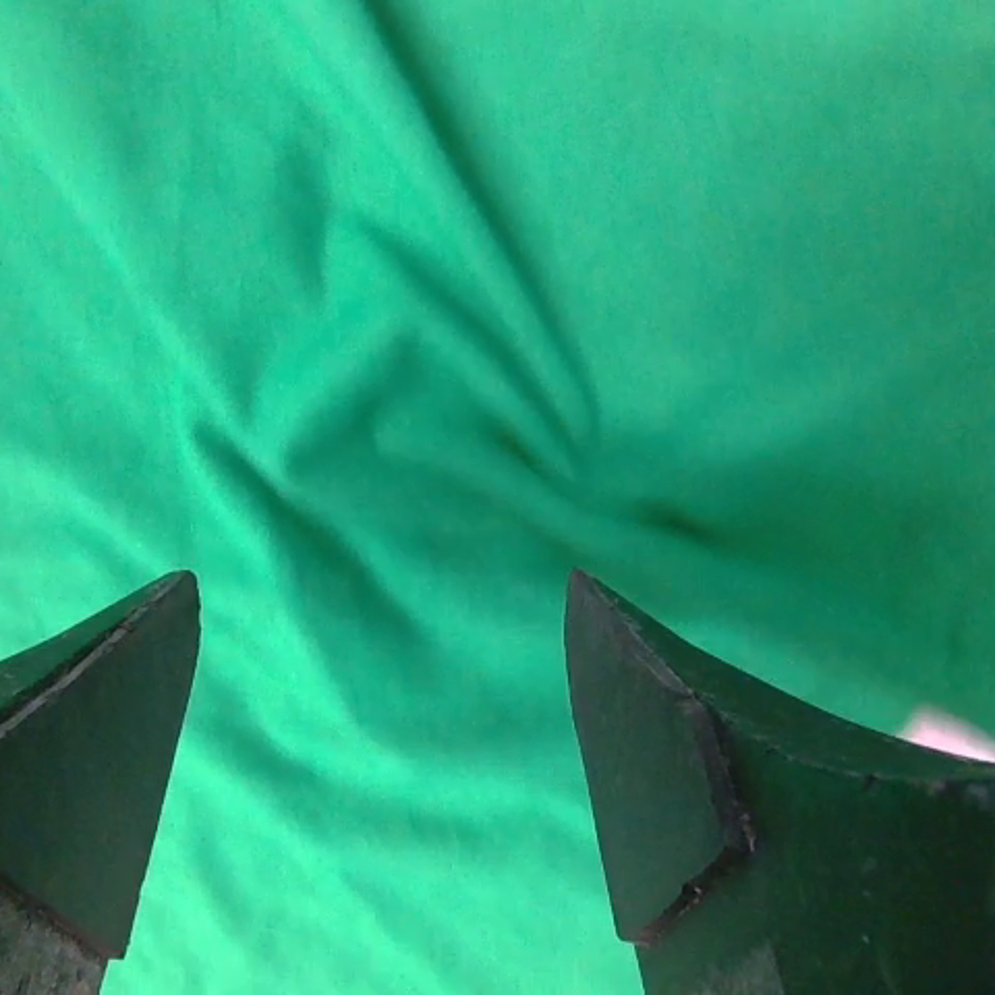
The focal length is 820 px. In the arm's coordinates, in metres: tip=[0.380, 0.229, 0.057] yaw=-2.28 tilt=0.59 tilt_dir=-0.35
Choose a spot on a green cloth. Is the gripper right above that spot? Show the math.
Green cloth: pixel (378, 316)
Going straight down, the gripper lands at: (422, 524)
Offset right in the image ~ -0.010 m
Offset up in the image ~ 0.045 m
Image right, in the arm's axes = (cos(yaw), sin(yaw)) = (cos(-2.28), sin(-2.28)) = (-0.651, -0.759)
Image up, in the arm's axes = (-sin(yaw), cos(yaw)) = (0.759, -0.651)
Move = offset right * image right + offset up * image up = -0.010 * (-0.651, -0.759) + 0.045 * (0.759, -0.651) = (0.041, -0.022) m
Goal = tip + move = (0.380, 0.229) + (0.041, -0.022) = (0.421, 0.207) m
Length of the move = sqrt(0.041**2 + (-0.022)**2) = 0.047 m
Lined up (within 0.02 m)? 0.047 >= 0.02, so no
